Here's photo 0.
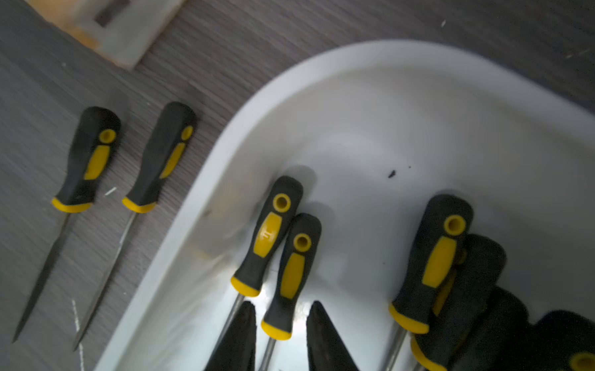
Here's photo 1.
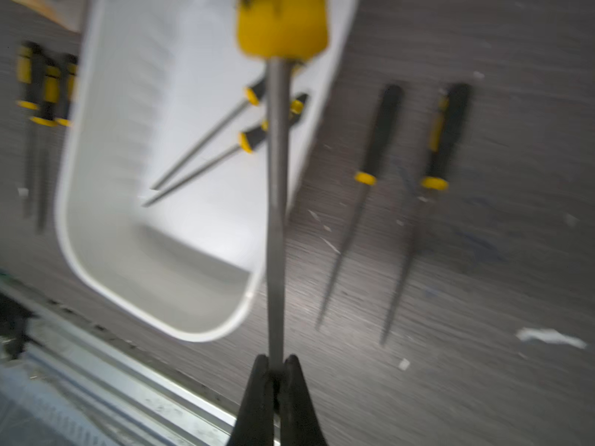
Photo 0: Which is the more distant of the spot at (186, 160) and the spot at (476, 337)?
the spot at (186, 160)
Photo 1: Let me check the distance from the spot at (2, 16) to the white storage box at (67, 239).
308 millimeters
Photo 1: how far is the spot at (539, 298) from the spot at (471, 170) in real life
86 millimeters
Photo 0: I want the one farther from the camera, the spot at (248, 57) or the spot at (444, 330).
the spot at (248, 57)
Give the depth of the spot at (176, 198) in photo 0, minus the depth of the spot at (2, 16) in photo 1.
-135 millimeters
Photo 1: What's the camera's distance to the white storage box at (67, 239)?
167 millimeters
